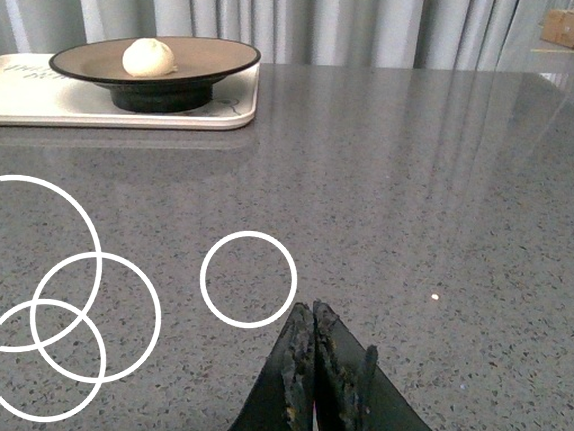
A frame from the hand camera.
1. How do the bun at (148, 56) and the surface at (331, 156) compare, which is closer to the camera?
That's the surface at (331, 156).
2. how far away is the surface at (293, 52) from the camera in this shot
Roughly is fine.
I'd say 70 cm.
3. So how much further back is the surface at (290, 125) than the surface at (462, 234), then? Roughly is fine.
Roughly 16 cm farther from the camera.
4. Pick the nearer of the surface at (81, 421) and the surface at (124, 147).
The surface at (81, 421) is closer.
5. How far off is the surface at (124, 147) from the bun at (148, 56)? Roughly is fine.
14 cm or so.
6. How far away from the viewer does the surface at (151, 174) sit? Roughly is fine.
Roughly 35 cm.
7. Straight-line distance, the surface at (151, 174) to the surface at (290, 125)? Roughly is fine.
Just about 17 cm.
